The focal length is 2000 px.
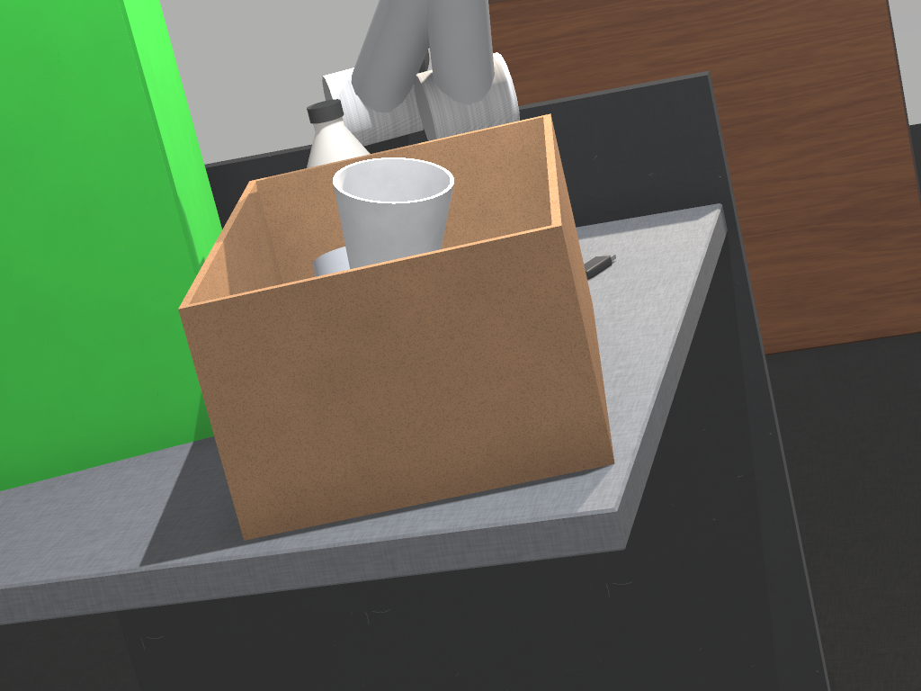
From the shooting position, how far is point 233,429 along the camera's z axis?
135.1cm

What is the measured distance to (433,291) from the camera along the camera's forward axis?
4.325ft

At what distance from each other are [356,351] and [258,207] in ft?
1.214

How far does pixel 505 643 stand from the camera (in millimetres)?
2154

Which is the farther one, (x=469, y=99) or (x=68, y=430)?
(x=469, y=99)

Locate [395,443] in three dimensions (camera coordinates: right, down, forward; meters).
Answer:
(-0.044, 0.066, 1.351)

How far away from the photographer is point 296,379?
1339 millimetres

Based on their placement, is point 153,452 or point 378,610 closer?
point 153,452

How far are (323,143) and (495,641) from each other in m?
0.680

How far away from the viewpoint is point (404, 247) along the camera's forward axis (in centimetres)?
148.1

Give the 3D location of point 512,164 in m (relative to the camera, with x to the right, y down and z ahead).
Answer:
(0.043, -0.152, 1.672)

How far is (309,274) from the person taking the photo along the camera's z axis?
5.594 feet

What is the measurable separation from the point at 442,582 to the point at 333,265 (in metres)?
0.643

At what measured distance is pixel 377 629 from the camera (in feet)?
7.158

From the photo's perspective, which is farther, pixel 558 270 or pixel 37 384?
pixel 37 384

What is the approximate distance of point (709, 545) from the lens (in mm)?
2063

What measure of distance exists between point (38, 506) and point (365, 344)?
14.28 inches

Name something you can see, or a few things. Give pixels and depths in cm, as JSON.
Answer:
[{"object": "cup", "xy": [391, 220], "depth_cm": 146.6}]
